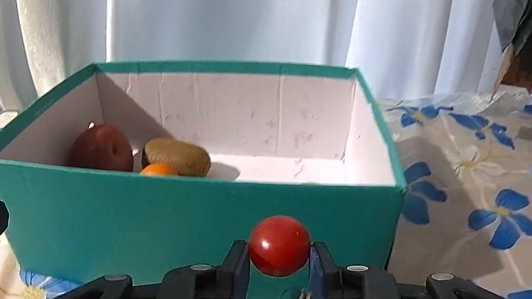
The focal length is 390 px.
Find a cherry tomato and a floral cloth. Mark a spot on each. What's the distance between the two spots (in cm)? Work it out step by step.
Cherry tomato: at (279, 240), depth ≈ 12.9 cm
Floral cloth: at (514, 207), depth ≈ 35.6 cm
Difference in the image plane ≈ 25.2 cm
Depth difference = 35.6 - 12.9 = 22.7 cm
Distance = √(difference in the image plane² + depth difference²) = √(25.2² + 22.7²) = 33.9 cm
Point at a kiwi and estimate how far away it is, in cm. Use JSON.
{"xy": [187, 158], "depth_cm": 36.1}
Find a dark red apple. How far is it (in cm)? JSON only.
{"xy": [100, 146], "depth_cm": 33.1}
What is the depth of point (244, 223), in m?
0.21
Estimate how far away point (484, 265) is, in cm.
28.8
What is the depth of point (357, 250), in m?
0.22
